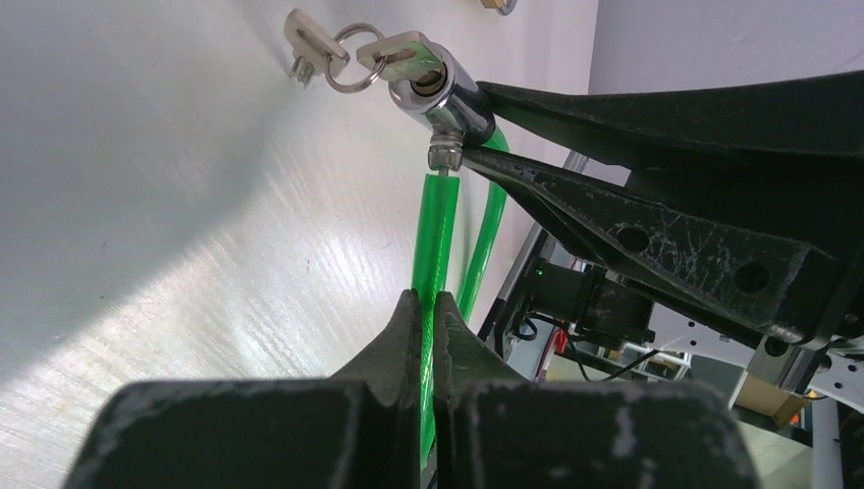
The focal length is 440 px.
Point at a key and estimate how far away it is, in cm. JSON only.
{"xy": [406, 50], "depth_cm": 11.1}
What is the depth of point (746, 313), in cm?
10.5
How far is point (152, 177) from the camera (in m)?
0.111
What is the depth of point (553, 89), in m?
0.441
